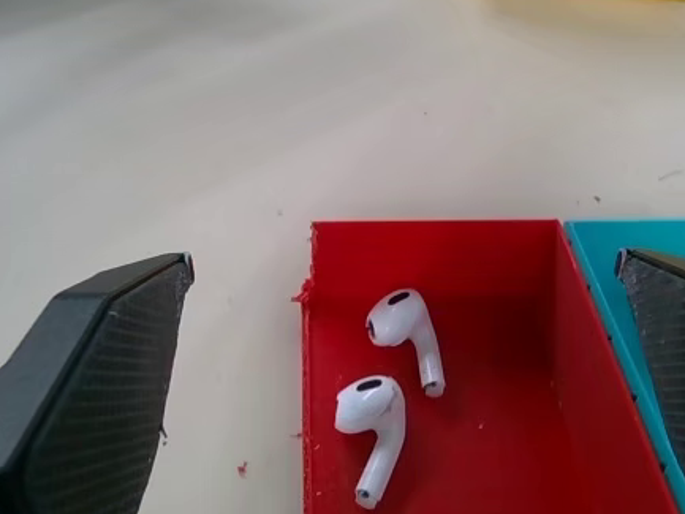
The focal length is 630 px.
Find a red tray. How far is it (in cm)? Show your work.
Location: (529, 472)
Endpoints: (305, 423), (638, 418)
Size in pixels = sqrt((638 - 305)**2 + (423 - 418)**2) = 333 px
Actual size ~ 8.5 cm
Depth = focal length * actual size / size in pixels = 630 * 8.5 / 333 = 16.1 cm
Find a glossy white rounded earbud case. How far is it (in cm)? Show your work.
Location: (370, 405)
Endpoints: (370, 377), (370, 508)
Size in pixels = 508 - 377 = 131 px
Actual size ~ 3.2 cm
Depth = focal length * actual size / size in pixels = 630 * 3.2 / 131 = 15.4 cm
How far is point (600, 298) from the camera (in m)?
0.171
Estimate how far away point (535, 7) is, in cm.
38.2
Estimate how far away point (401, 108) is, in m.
0.290
